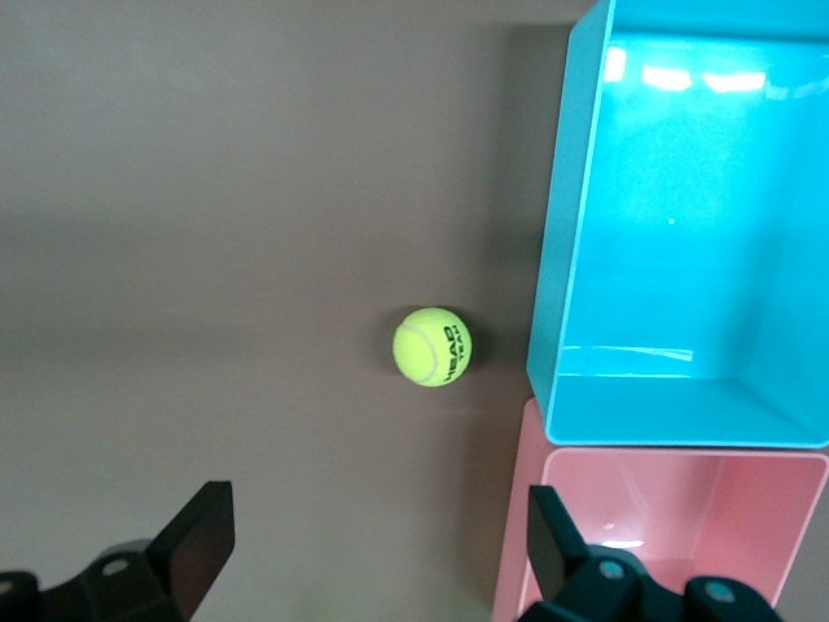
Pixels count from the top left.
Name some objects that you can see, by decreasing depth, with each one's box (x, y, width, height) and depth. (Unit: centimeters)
1. pink plastic bin: [492, 399, 337, 223], 48.7 cm
2. blue plastic bin: [528, 0, 301, 448], 45.7 cm
3. yellow tennis ball: [392, 307, 81, 80], 40.0 cm

